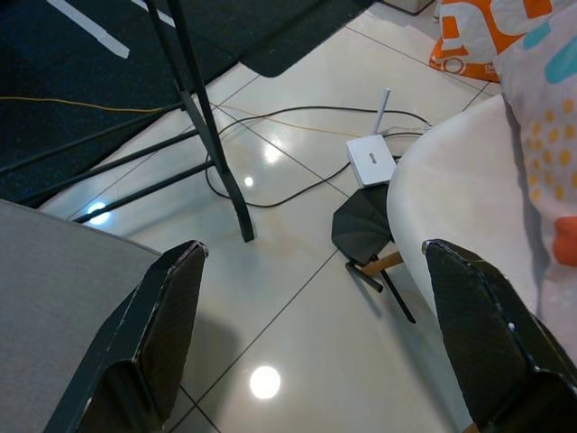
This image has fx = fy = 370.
How much farther than the spot at pixel (118, 362) is the tiled floor at pixel (297, 298) from the camera?
Answer:
74.5 centimeters
Give the depth of the spot at pixel (442, 175) relative to the camera.
Answer:
48.4 centimeters
How far would I have to move to get from the tiled floor at pixel (297, 298) to the spot at pixel (227, 262) in a straight line?
Answer:
18.3 centimeters
please estimate depth for the spot at pixel (86, 171)
Answer:
97.3 centimeters
Give me the depth of the spot at pixel (227, 262).
Answer:
85.4 centimeters
How far from the camera would you say the spot at pixel (218, 243) is?
Answer:
87.8 centimeters
What depth would a depth sensor at the camera report for the spot at pixel (223, 263)?
Answer:
85.2 centimeters
